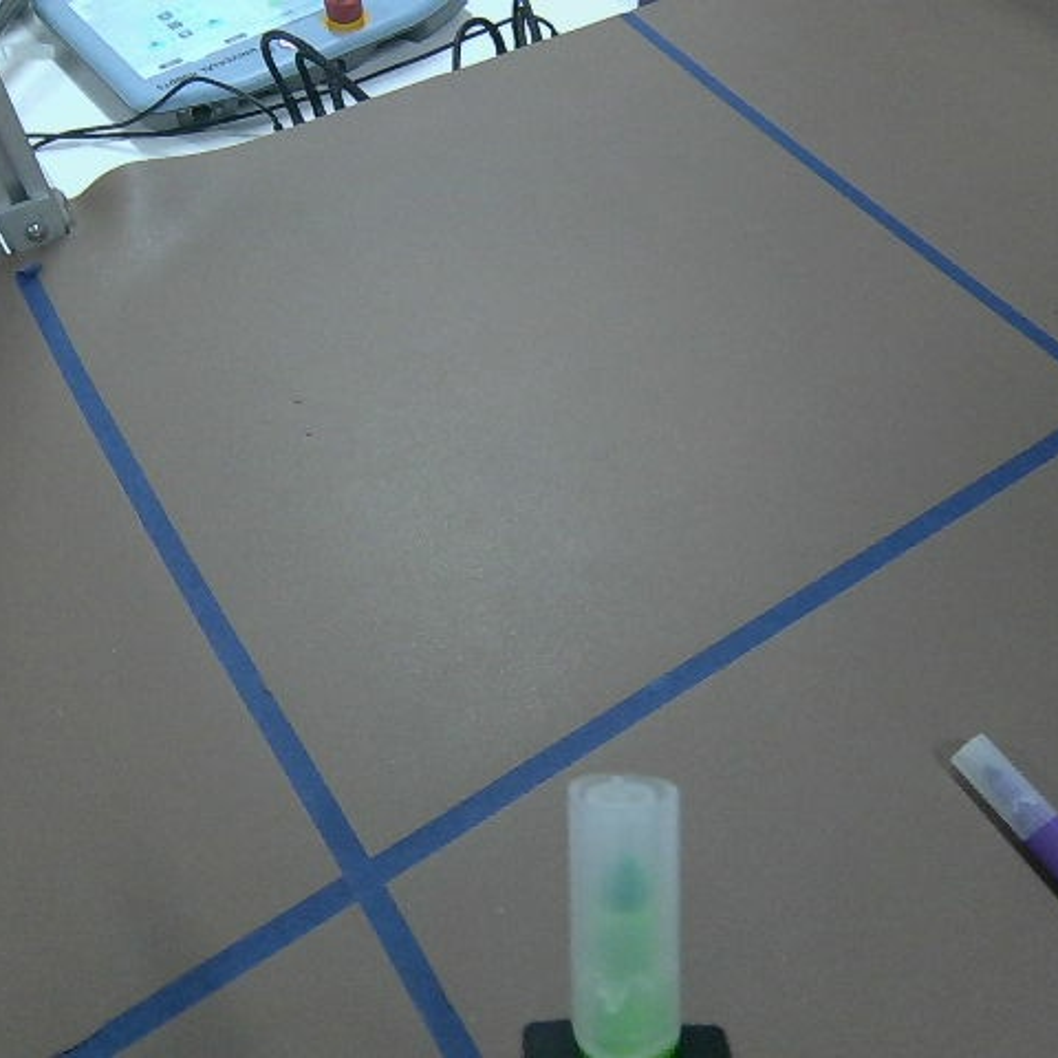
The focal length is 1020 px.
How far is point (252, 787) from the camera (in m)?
0.361
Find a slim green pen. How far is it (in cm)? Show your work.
Pixel: (624, 915)
Edges: (570, 916), (680, 915)
Apparent span = sqrt((680 - 570)**2 + (916 - 915)**2) = 110 px
Real span ~ 1.6 cm
Depth = focal length * real span / apparent span = 1020 * 1.6 / 110 = 14.8 cm
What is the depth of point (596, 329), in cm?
49.4
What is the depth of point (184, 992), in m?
0.322
